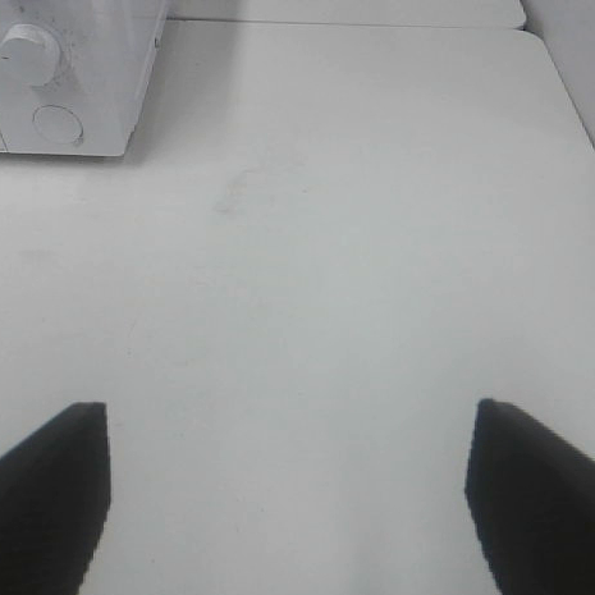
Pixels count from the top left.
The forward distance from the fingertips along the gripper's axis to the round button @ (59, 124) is 15.8 in.
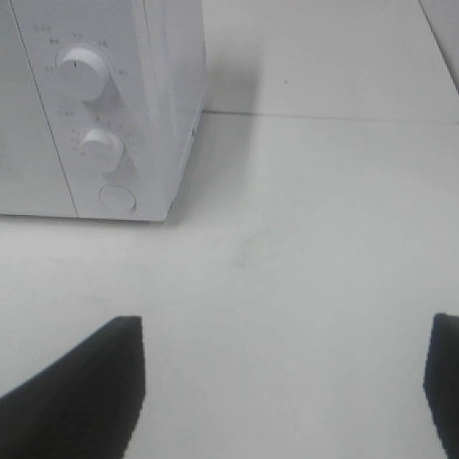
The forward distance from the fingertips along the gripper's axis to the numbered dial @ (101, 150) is 13.6 in.
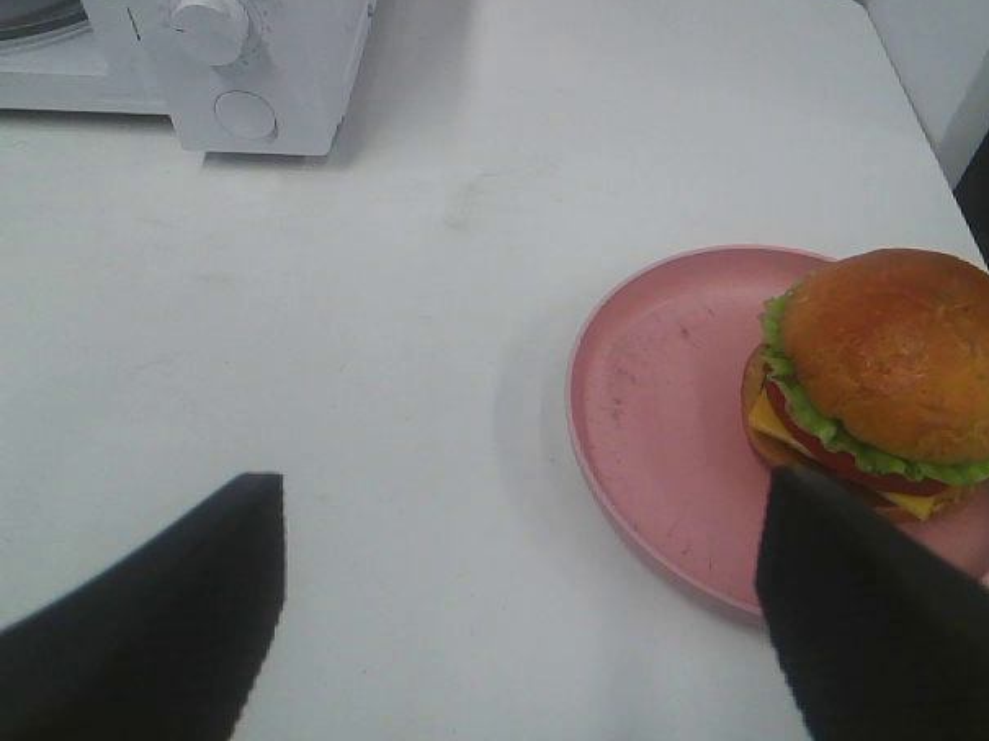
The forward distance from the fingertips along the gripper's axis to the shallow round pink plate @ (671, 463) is 9.1 in.
